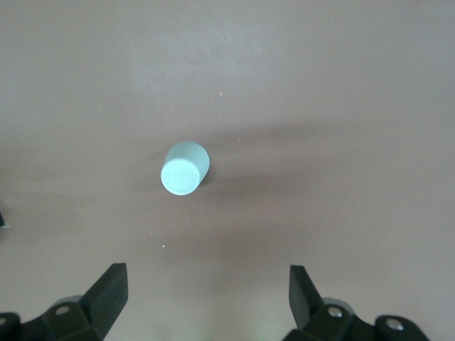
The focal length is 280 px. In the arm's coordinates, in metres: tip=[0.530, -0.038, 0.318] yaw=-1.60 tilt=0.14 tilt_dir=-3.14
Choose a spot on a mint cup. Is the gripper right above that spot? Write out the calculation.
Mint cup: pixel (187, 161)
Where the gripper would land: (220, 159)
Error right in the picture ≈ -0.045 m
Error up in the picture ≈ 0.015 m
Picture right, in the arm's axes = (cos(yaw), sin(yaw)) = (cos(-1.60), sin(-1.60)) = (-0.029, -1.000)
Picture up, in the arm's axes = (-sin(yaw), cos(yaw)) = (1.000, -0.029)
Move = error right * picture right + error up * picture up = -0.045 * (-0.029, -1.000) + 0.015 * (1.000, -0.029) = (0.016, 0.045) m
New position = tip + move = (0.530, -0.038) + (0.016, 0.045) = (0.546, 0.007) m
Distance to move = sqrt(0.016^2 + 0.045^2) = 0.048 m
Lined up (within 0.02 m)? 0.048 >= 0.02, so no
